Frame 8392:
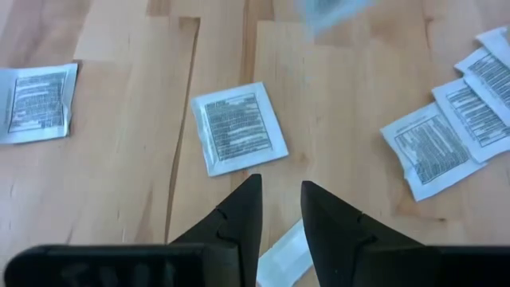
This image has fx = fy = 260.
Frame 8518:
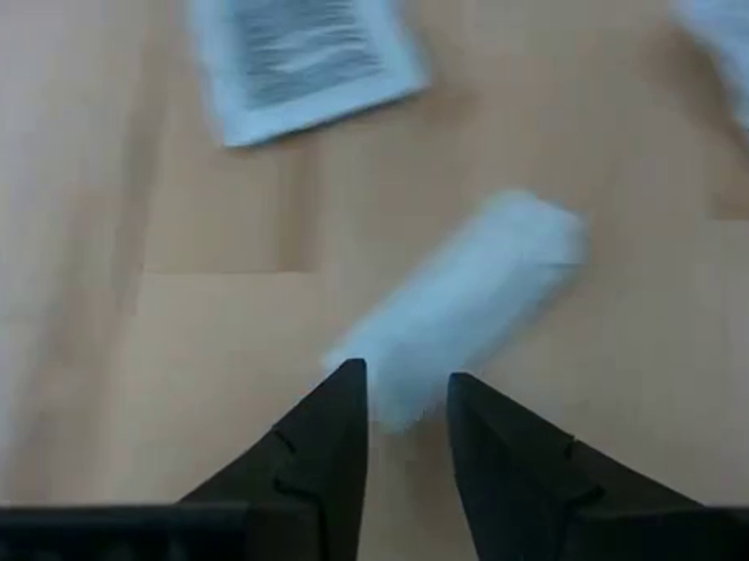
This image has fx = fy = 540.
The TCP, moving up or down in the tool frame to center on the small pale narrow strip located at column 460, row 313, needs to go 0.5in up.
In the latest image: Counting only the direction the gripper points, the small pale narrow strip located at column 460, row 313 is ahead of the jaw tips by 0.5in.
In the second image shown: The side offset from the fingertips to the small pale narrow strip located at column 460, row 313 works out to 0.5in right.
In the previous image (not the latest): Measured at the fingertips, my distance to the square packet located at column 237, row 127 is 2.7in.
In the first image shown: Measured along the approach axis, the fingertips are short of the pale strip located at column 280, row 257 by 0.7in.
